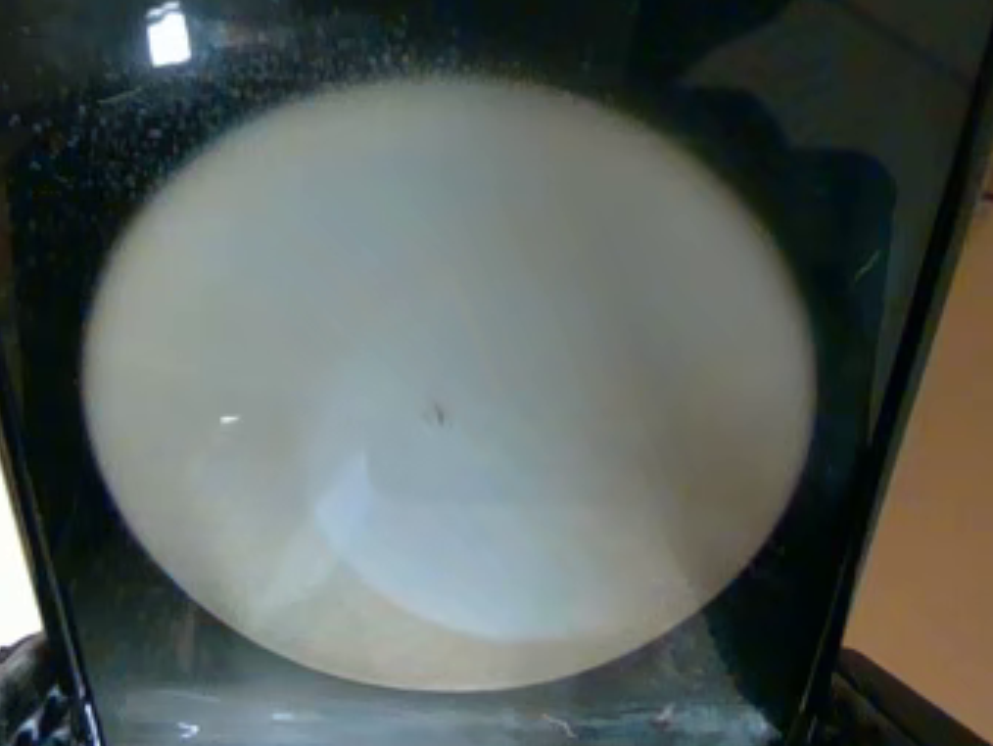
Give me the in-plane correction for aiming the gripper at the phone. Report lengths in m.
Right 0.001 metres, then up 0.057 metres
